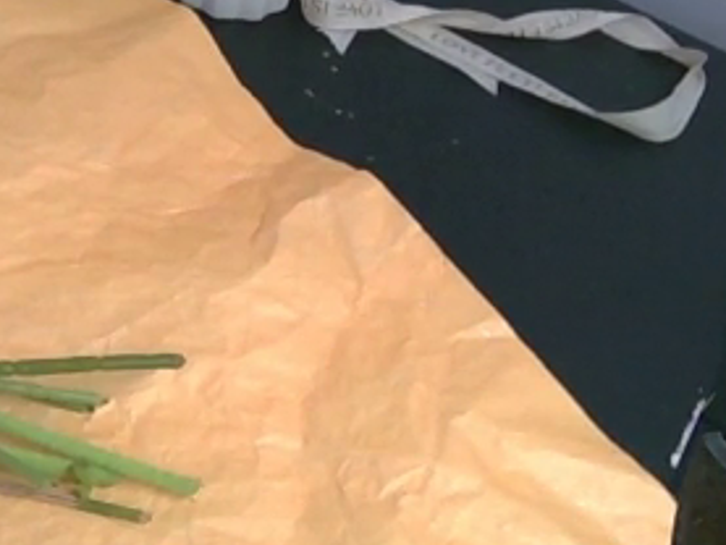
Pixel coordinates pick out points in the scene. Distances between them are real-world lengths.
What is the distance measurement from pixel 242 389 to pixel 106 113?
0.577ft

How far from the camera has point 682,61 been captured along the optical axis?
0.697m

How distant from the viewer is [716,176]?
629 mm

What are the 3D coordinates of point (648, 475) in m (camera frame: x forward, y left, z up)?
(0.456, -0.114, -0.081)

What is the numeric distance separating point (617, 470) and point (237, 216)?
198 mm

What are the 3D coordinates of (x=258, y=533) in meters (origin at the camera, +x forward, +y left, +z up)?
(0.399, 0.041, -0.097)

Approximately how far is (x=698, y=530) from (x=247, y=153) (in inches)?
17.75

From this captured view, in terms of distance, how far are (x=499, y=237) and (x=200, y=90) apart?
0.575 feet

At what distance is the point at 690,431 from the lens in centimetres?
49.6

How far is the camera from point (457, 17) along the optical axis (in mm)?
664

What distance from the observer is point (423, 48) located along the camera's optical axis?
25.18 inches

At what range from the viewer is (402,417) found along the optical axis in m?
0.442

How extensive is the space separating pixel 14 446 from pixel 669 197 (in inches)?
15.26

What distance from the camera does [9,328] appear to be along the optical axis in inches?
16.67

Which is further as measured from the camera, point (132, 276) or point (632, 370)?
point (632, 370)

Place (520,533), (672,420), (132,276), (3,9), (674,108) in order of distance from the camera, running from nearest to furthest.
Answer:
(520,533) < (132,276) < (672,420) < (3,9) < (674,108)

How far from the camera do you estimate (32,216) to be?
0.465 metres

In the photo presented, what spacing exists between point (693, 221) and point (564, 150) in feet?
0.254

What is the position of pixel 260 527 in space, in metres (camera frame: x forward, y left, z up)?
(0.400, 0.040, -0.095)

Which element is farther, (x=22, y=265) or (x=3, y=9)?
(x=3, y=9)

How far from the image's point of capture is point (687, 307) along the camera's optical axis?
549 millimetres

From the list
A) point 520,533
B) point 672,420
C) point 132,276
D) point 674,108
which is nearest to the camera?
point 520,533

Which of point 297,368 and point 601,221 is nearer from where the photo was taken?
point 297,368
